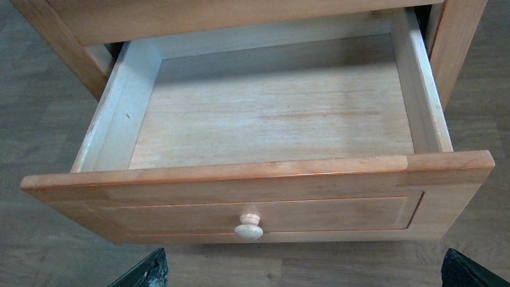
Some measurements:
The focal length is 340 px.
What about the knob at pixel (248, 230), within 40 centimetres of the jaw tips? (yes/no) Yes.
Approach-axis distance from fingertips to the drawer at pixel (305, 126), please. ~29.5 centimetres.
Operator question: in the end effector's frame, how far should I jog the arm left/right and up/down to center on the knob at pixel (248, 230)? Left: 2.7 centimetres; down: 11.0 centimetres.
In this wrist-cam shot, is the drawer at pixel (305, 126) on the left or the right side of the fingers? Right.
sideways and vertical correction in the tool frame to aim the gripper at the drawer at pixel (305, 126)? Right: 3.1 centimetres; down: 7.0 centimetres.
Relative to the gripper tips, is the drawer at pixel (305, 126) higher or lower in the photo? Higher.
